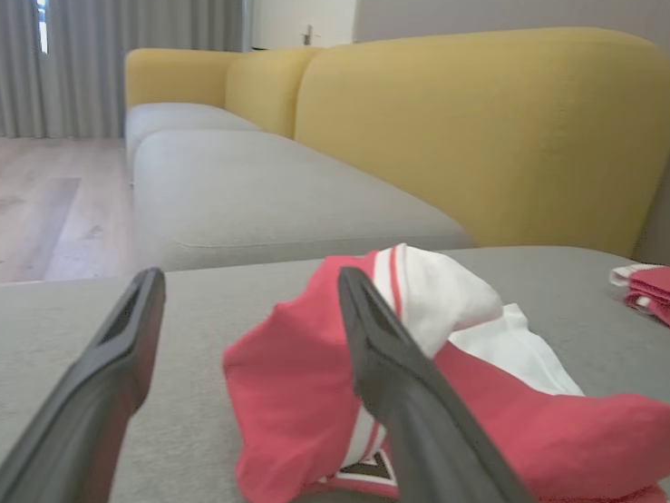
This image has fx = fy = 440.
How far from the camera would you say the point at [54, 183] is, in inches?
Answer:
77.8 inches
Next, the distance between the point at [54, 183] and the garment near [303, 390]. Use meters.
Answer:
2.269 meters
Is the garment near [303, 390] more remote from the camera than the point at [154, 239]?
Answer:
No
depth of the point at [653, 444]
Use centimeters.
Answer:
21.0 centimeters
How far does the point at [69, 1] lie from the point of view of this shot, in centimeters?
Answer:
286.8 centimeters
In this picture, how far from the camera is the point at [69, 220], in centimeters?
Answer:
156.7 centimeters
